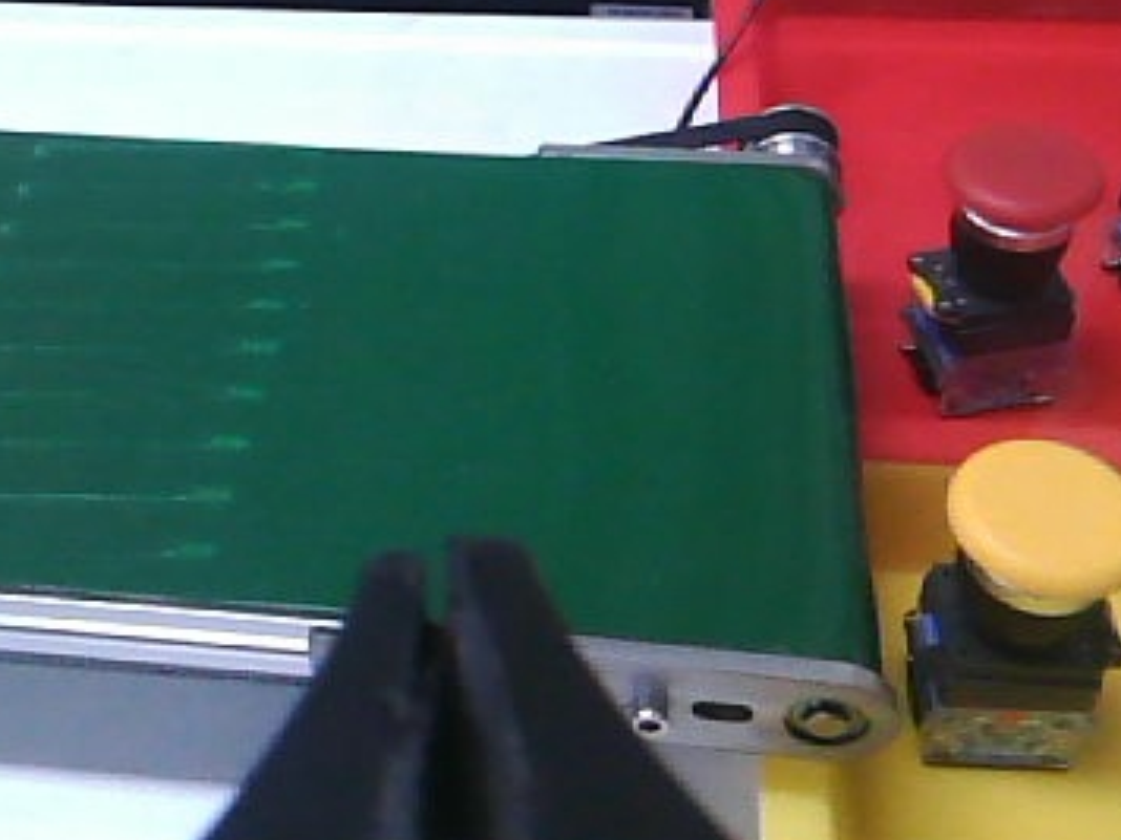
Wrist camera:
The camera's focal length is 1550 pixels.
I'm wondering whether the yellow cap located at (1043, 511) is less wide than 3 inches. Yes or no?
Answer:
yes
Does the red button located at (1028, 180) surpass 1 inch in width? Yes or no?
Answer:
yes
